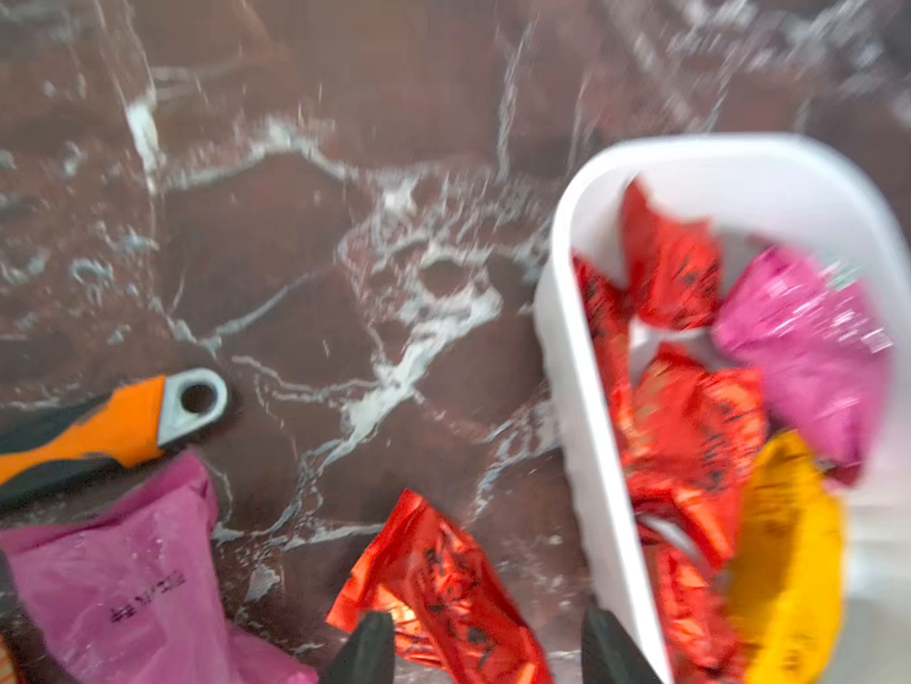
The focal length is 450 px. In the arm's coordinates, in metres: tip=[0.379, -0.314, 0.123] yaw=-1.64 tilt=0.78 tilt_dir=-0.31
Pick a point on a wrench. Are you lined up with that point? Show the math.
Wrench: at (20, 456)
Spot straight below the gripper: (435, 576)
Gap right in the image ≈ -0.150 m
Gap up in the image ≈ 0.041 m
Image right, in the arm's axes = (cos(yaw), sin(yaw)) = (cos(-1.64), sin(-1.64)) = (-0.069, -0.998)
Image up, in the arm's axes = (-sin(yaw), cos(yaw)) = (0.998, -0.069)
Move = gap right * image right + gap up * image up = -0.150 * (-0.069, -0.998) + 0.041 * (0.998, -0.069) = (0.051, 0.147) m
Target = tip + move = (0.379, -0.314) + (0.051, 0.147) = (0.430, -0.167) m
Distance to move = sqrt(0.051^2 + 0.147^2) = 0.156 m
Lined up (within 0.02 m)? 0.156 >= 0.02, so no
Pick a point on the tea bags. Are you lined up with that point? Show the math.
Tea bags: at (692, 436)
Spot straight below the gripper: (435, 576)
Gap right in the image ≈ 0.110 m
Gap up in the image ≈ 0.053 m
Image right, in the arm's axes = (cos(yaw), sin(yaw)) = (cos(-1.64), sin(-1.64)) = (-0.069, -0.998)
Image up, in the arm's axes = (-sin(yaw), cos(yaw)) = (0.998, -0.069)
Move = gap right * image right + gap up * image up = 0.110 * (-0.069, -0.998) + 0.053 * (0.998, -0.069) = (0.045, -0.113) m
Target = tip + move = (0.379, -0.314) + (0.045, -0.113) = (0.424, -0.427) m
Distance to move = sqrt(0.045^2 + (-0.113)^2) = 0.122 m
Lined up (within 0.02 m)? 0.122 >= 0.02, so no
